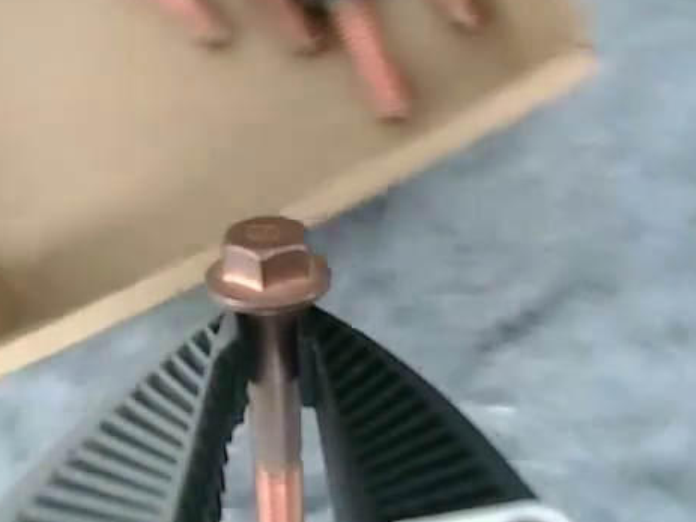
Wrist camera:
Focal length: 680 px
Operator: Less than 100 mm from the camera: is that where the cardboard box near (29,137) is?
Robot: No.
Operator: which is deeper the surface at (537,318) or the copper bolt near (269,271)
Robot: The surface at (537,318), it's more distant.
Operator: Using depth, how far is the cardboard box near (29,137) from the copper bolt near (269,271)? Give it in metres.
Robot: I'd say 0.104 m.
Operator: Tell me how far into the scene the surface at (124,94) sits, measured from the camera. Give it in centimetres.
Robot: Depth: 17.5 cm.
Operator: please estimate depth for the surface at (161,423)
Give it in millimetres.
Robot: 96 mm, roughly.
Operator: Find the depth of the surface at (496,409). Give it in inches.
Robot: The surface at (496,409) sits about 7.0 in away.
